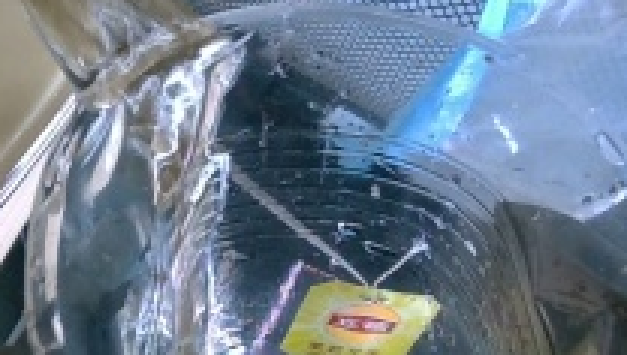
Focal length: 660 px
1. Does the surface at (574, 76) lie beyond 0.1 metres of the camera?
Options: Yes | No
Yes
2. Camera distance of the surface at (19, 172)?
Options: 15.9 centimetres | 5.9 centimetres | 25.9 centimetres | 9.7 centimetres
9.7 centimetres
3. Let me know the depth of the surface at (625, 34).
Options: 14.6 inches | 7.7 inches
7.7 inches
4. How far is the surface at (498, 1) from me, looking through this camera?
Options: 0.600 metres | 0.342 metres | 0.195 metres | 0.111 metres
0.195 metres
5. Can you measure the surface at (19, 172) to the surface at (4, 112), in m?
0.016 metres
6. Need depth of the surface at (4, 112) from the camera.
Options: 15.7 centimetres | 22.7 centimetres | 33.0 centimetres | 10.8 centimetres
10.8 centimetres
